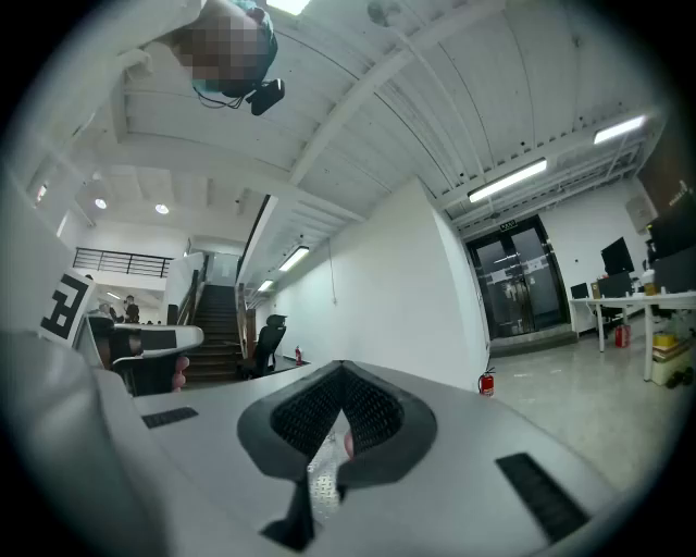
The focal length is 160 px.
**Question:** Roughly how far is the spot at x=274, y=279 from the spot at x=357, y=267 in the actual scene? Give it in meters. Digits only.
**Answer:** 3.22

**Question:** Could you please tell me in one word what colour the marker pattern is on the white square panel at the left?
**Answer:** Black

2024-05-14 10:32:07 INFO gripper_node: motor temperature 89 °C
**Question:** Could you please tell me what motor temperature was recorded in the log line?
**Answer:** 89 °C

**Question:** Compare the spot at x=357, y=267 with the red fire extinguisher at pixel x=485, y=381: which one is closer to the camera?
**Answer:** red fire extinguisher at pixel x=485, y=381

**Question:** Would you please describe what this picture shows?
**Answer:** A fisheye view from a gripper with dark textured jaws shows a bright white indoor space with a staircase, a dark double door, desks with monitors, and a person with a blurred face at the top.

